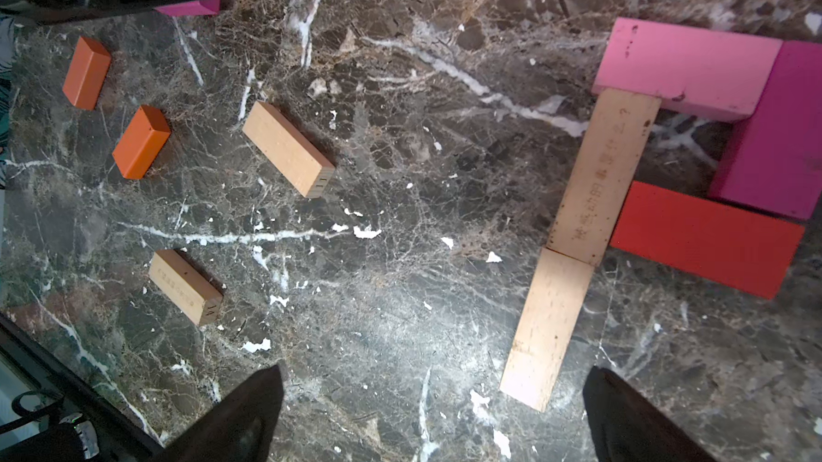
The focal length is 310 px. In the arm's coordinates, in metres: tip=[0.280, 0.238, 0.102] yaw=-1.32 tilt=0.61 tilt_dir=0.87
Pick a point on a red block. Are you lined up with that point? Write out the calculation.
Red block: pixel (734, 246)
Where the gripper would land if lowered straight down: (490, 304)
Gap right in the image ≈ 0.103 m
Gap up in the image ≈ 0.037 m
Image right, in the arm's axes = (cos(yaw), sin(yaw)) = (cos(-1.32), sin(-1.32)) = (0.248, -0.969)
Image up, in the arm's axes = (-sin(yaw), cos(yaw)) = (0.969, 0.248)
Move = gap right × image right + gap up × image up = 0.103 × (0.248, -0.969) + 0.037 × (0.969, 0.248) = (0.061, -0.091) m
New position = tip + move = (0.280, 0.238) + (0.061, -0.091) = (0.341, 0.147) m
Distance to move = √(0.061² + (-0.091)²) = 0.110 m
Lined up (within 0.02 m)? 0.110 ≥ 0.02, so no
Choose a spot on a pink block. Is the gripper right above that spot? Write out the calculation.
Pink block: pixel (703, 69)
Where the gripper would land if lowered straight down: (490, 304)
Gap right in the image ≈ 0.093 m
Gap up in the image ≈ 0.105 m
Image right, in the arm's axes = (cos(yaw), sin(yaw)) = (cos(-1.32), sin(-1.32)) = (0.248, -0.969)
Image up, in the arm's axes = (-sin(yaw), cos(yaw)) = (0.969, 0.248)
Move = gap right × image right + gap up × image up = 0.093 × (0.248, -0.969) + 0.105 × (0.969, 0.248) = (0.125, -0.064) m
New position = tip + move = (0.280, 0.238) + (0.125, -0.064) = (0.405, 0.174) m
Distance to move = √(0.125² + (-0.064)²) = 0.140 m
Lined up (within 0.02 m)? 0.140 ≥ 0.02, so no
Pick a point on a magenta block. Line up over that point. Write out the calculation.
Magenta block: pixel (202, 6)
Where the gripper would land if lowered straight down: (490, 304)
Gap right in the image ≈ -0.207 m
Gap up in the image ≈ 0.191 m
Image right, in the arm's axes = (cos(yaw), sin(yaw)) = (cos(-1.32), sin(-1.32)) = (0.248, -0.969)
Image up, in the arm's axes = (-sin(yaw), cos(yaw)) = (0.969, 0.248)
Move = gap right × image right + gap up × image up = -0.207 × (0.248, -0.969) + 0.191 × (0.969, 0.248) = (0.134, 0.248) m
New position = tip + move = (0.280, 0.238) + (0.134, 0.248) = (0.414, 0.486) m
Distance to move = √(0.134² + 0.248²) = 0.282 m
Lined up before the move (within 0.02 m)? 0.282 ≥ 0.02, so no
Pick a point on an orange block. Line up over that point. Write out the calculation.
Orange block: pixel (91, 59)
Where the gripper would land if lowered straight down: (490, 304)
Gap right in the image ≈ -0.384 m
Gap up in the image ≈ 0.187 m
Image right, in the arm's axes = (cos(yaw), sin(yaw)) = (cos(-1.32), sin(-1.32)) = (0.248, -0.969)
Image up, in the arm's axes = (-sin(yaw), cos(yaw)) = (0.969, 0.248)
Move = gap right × image right + gap up × image up = -0.384 × (0.248, -0.969) + 0.187 × (0.969, 0.248) = (0.086, 0.418) m
New position = tip + move = (0.280, 0.238) + (0.086, 0.418) = (0.366, 0.656) m
Distance to move = √(0.086² + 0.418²) = 0.427 m
Lined up before the move (within 0.02 m)? 0.427 ≥ 0.02, so no
